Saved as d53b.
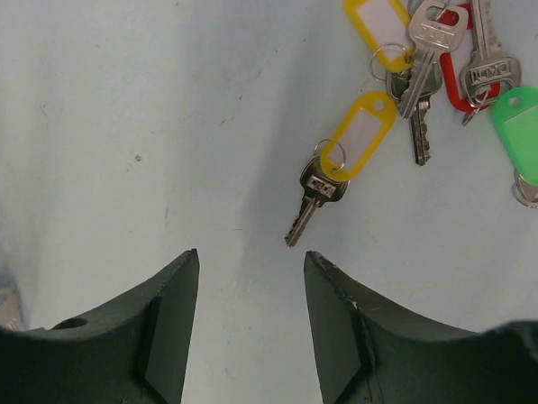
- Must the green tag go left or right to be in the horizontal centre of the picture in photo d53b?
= left
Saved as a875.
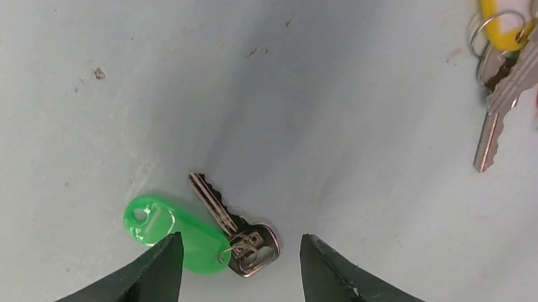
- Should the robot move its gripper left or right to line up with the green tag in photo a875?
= left
